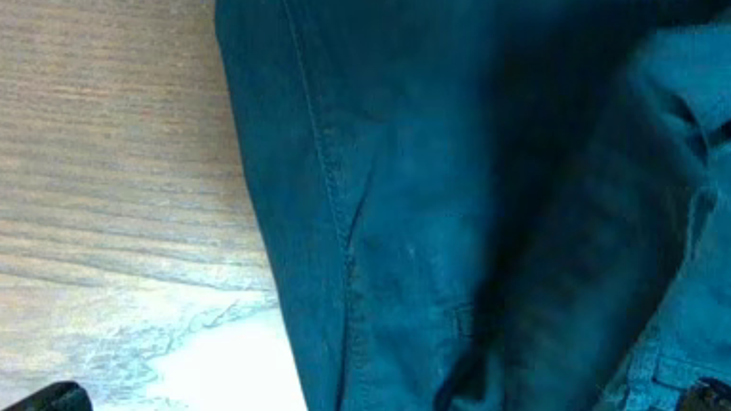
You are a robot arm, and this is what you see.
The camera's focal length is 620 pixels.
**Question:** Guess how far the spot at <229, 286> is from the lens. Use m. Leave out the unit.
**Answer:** 0.262

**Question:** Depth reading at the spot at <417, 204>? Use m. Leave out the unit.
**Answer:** 0.271

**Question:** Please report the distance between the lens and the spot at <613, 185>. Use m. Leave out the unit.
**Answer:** 0.274

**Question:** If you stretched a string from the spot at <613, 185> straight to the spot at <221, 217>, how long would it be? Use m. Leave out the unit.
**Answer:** 0.173

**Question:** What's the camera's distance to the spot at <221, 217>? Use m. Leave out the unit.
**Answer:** 0.262

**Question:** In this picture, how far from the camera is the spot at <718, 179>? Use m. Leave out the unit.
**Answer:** 0.276

